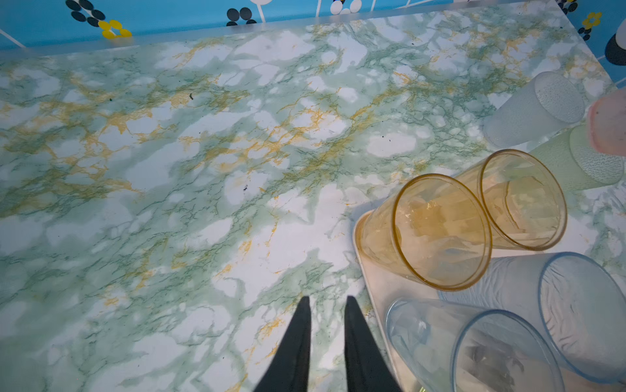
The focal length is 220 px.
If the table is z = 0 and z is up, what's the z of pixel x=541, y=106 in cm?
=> 9.6
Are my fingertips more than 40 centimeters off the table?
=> nope
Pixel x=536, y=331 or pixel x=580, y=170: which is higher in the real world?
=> pixel x=536, y=331
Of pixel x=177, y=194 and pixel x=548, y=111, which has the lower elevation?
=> pixel x=177, y=194
